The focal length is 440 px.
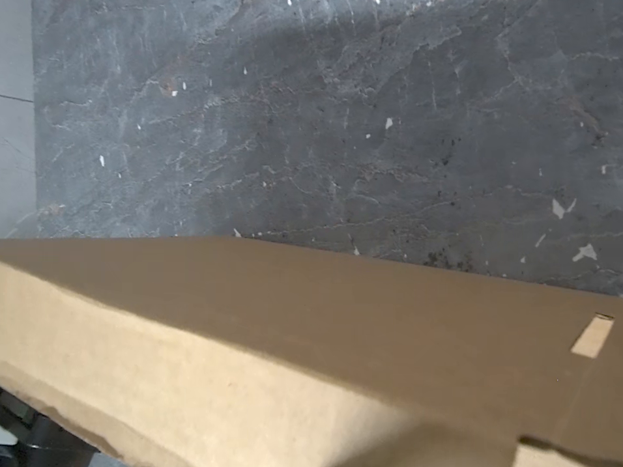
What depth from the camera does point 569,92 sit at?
0.195 meters

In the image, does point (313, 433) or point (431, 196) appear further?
point (431, 196)

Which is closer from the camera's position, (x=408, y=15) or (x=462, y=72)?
(x=462, y=72)

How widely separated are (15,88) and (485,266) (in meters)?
0.642

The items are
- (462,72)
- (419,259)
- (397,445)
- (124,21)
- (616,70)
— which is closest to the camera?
(397,445)

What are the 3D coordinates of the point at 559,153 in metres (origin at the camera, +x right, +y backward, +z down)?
(0.122, -0.199, -0.038)

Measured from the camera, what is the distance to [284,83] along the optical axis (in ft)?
1.058

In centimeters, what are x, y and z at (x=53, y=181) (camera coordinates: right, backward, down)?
(-27.1, -56.0, -5.1)

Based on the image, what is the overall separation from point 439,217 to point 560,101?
85mm

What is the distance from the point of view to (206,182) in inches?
15.09

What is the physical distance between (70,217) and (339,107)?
373 millimetres

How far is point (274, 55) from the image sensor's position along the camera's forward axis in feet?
1.074

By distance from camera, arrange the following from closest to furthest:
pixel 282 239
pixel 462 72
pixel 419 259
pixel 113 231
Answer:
pixel 462 72 < pixel 419 259 < pixel 282 239 < pixel 113 231

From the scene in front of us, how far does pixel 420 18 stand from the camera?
24.9 cm

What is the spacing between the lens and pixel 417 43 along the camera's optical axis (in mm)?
251

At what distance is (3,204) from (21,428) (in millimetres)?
479

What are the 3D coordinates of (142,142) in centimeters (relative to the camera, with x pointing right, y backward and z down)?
(-14.4, -44.1, -7.5)

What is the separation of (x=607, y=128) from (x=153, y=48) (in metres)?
0.371

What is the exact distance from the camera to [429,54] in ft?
0.807

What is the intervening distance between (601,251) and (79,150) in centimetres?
50.2

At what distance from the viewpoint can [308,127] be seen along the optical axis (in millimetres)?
309

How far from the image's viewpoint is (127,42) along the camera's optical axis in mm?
449

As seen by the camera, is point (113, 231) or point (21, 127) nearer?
point (113, 231)
